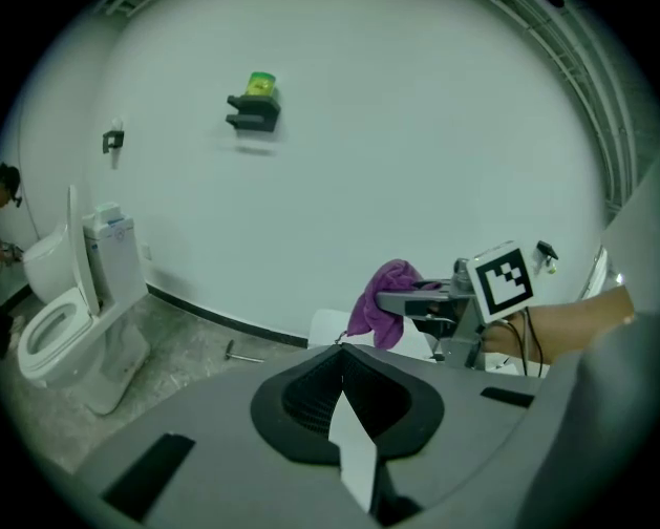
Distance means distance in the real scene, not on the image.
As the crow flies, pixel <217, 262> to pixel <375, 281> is 30.8 inches.
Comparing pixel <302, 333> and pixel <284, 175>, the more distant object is pixel <302, 333>.
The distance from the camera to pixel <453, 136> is 16.7 inches.
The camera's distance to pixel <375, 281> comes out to 9.0 inches.
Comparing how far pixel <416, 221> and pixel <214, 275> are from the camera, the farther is pixel <214, 275>.
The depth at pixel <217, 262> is 27.6 inches.
